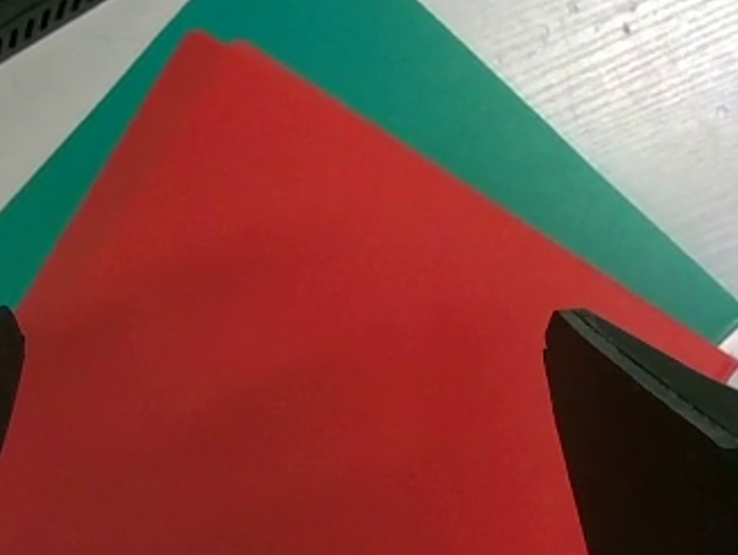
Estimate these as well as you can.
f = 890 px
- what depth is point (657, 284) at
[a] 125 millimetres [b] 287 millimetres [c] 434 millimetres [d] 189 millimetres
- [b] 287 millimetres
- How far is point (361, 134) from where the picture was taken?
[a] 77 millimetres [b] 184 millimetres [c] 286 millimetres [d] 119 millimetres
- [c] 286 millimetres
- How far is point (727, 100) from me, looking through this camera?
[a] 283 millimetres [b] 534 millimetres
- [a] 283 millimetres
- I want to know how far point (537, 186) is from the camera.
[a] 43 millimetres [b] 153 millimetres [c] 288 millimetres [d] 82 millimetres
- [c] 288 millimetres
- what is distance of point (481, 377) to the camera
[a] 157 millimetres [b] 491 millimetres [c] 278 millimetres
- [c] 278 millimetres
